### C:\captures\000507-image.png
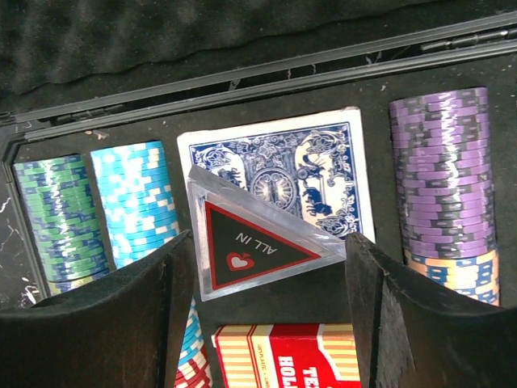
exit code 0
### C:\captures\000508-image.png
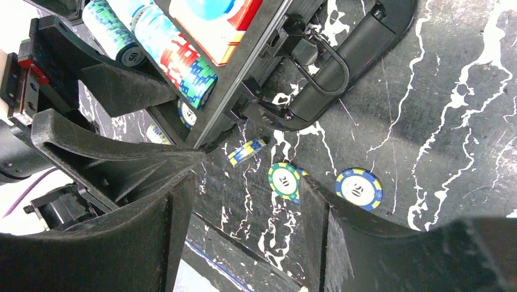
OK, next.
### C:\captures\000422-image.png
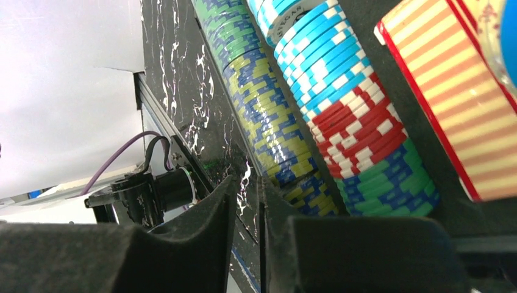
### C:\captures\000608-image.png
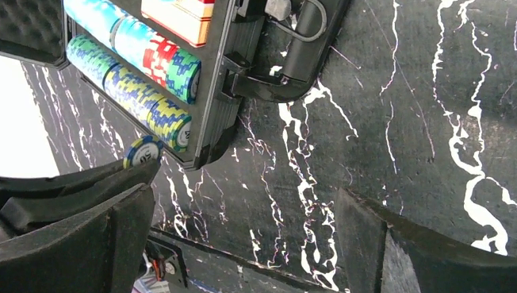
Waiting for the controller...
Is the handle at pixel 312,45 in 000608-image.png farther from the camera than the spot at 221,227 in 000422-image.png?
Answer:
Yep
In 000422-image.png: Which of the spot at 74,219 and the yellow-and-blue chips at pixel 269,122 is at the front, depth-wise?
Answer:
yellow-and-blue chips at pixel 269,122
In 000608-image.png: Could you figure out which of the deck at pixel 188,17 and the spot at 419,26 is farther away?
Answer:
deck at pixel 188,17
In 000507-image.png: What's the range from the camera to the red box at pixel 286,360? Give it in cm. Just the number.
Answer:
18.0
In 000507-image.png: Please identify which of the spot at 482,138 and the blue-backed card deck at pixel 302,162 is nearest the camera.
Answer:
spot at 482,138
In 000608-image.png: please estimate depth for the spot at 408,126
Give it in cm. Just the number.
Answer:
23.6
